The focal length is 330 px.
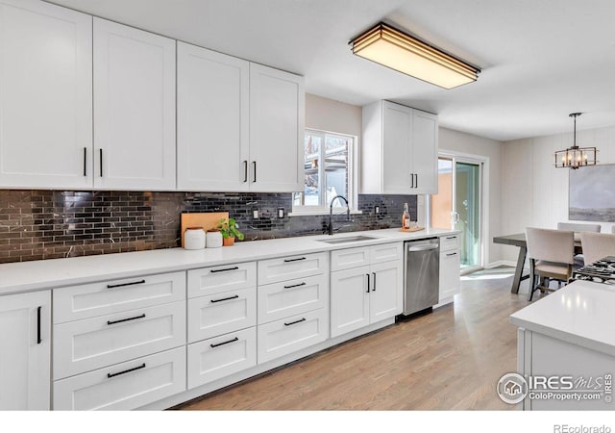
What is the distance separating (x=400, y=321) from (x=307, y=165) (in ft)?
6.19

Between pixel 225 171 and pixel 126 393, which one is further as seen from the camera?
pixel 225 171

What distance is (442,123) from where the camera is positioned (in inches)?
183

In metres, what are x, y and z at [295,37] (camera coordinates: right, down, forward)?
(-0.08, -1.20, 2.20)

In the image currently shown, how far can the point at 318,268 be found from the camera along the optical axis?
2.60 metres

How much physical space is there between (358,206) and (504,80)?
1826 mm

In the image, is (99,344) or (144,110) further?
(144,110)

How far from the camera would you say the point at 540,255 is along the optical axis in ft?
12.6

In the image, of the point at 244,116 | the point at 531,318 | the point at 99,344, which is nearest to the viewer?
the point at 531,318

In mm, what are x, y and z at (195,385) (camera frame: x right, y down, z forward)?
(-685, 1031, 2010)

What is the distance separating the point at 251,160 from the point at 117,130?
3.03 feet

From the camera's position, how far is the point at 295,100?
282cm

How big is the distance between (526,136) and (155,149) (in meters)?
5.83

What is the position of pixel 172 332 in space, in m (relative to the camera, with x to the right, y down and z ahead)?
(-0.79, 0.68, 1.92)

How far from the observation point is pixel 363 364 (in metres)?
2.51

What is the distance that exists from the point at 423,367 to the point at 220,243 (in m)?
1.79

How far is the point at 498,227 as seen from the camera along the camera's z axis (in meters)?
6.04

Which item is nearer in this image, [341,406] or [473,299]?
[341,406]

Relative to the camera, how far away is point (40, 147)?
178 cm

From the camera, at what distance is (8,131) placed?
1696 mm

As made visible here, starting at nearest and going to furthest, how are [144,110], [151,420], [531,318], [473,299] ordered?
[151,420] < [531,318] < [144,110] < [473,299]

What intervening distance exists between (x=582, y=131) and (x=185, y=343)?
247 inches

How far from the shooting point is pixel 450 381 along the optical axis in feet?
7.42
